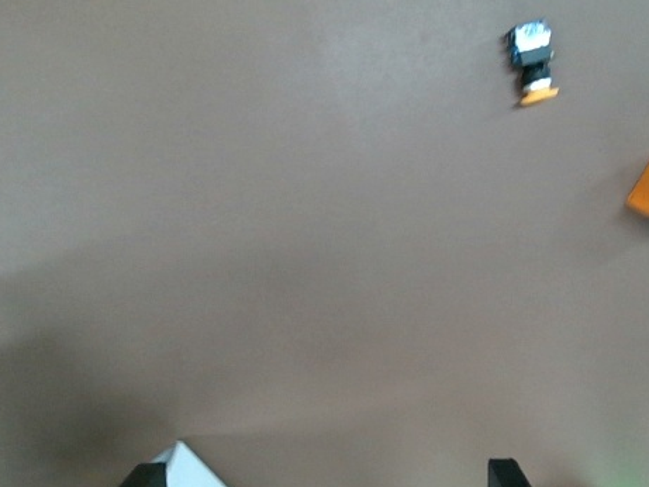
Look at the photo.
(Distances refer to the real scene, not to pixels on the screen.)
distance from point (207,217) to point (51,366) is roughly twenty-four centimetres
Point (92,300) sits sixty centimetres from the camera.
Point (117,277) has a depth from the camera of sixty centimetres.
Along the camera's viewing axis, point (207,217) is fifty-nine centimetres out.
